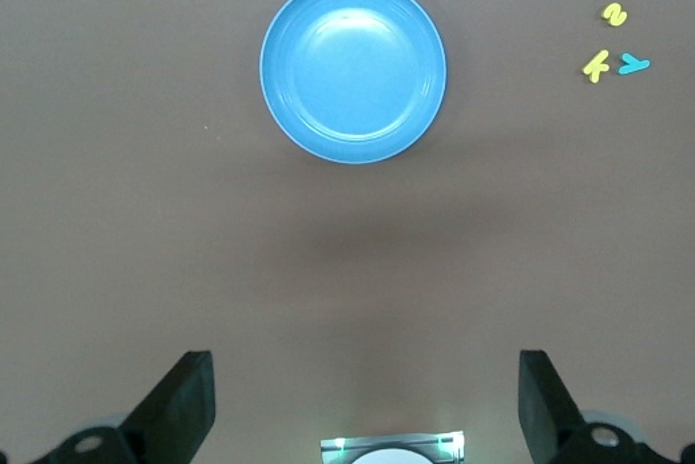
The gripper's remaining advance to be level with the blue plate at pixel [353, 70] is 16.4 in.
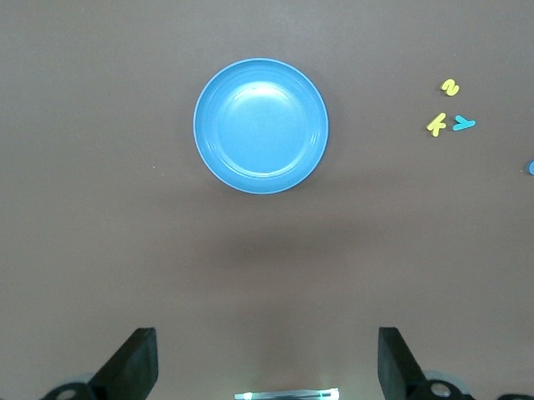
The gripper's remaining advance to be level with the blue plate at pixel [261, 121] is 16.4 in.
